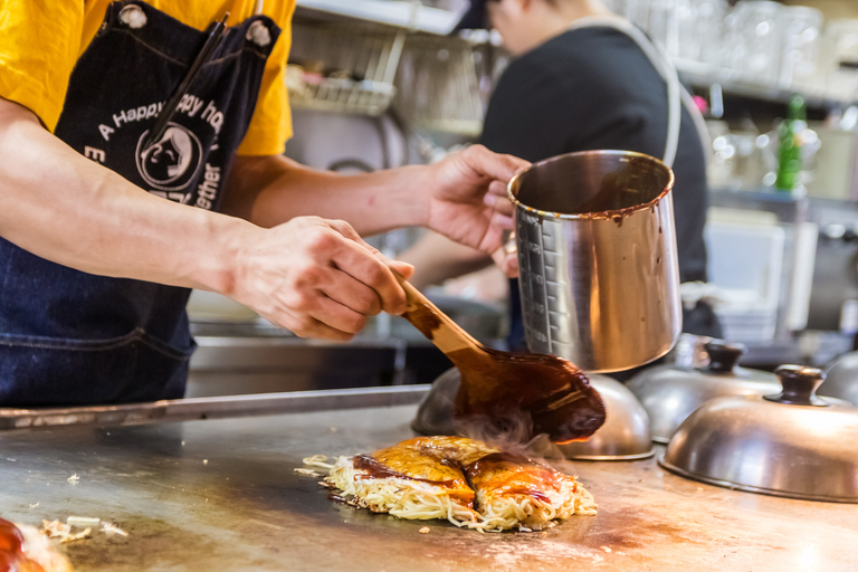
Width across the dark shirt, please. 0.41 meters.
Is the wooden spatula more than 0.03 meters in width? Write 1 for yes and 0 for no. 1
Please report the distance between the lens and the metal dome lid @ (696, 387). 1.25 meters.
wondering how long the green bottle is 0.22 meters.
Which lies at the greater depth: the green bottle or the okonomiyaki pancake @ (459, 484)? The green bottle.
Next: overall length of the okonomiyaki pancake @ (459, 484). 0.22 meters.
